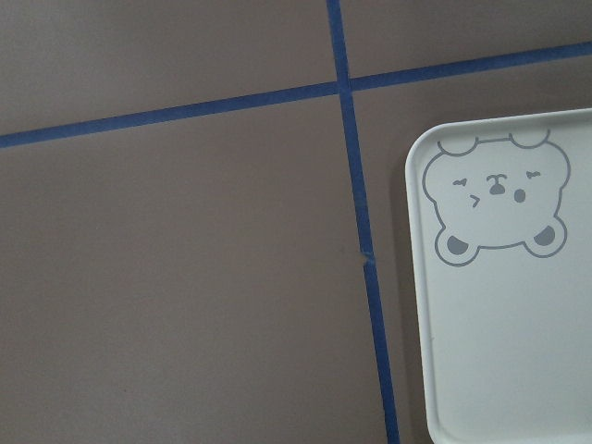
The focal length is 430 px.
> Estimate, in the real 3D scene, the distance from point x=277, y=67 to point x=27, y=282.
a: 15.6 cm b: 27.1 cm c: 5.1 cm d: 8.9 cm
b
> how far away is point x=27, y=282 from the camera in this shot
a: 35.7 cm b: 68.8 cm c: 132.4 cm
a
> Camera distance of point x=3, y=80?
a: 34.6 cm b: 53.0 cm c: 124.1 cm d: 81.1 cm
a
> Point x=557, y=388: more than 20 cm from the lens or not?
a: Yes b: No
a
> I need the actual distance from point x=222, y=381 to point x=484, y=41, not the on-screen one.
a: 34.1 cm b: 109.9 cm c: 61.2 cm d: 19.0 cm
a
